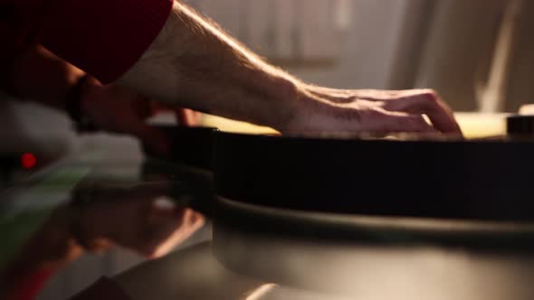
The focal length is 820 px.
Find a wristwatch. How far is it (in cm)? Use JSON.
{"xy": [77, 109], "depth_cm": 100.3}
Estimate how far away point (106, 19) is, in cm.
62.0
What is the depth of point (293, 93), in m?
0.670
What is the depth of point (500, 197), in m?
0.510
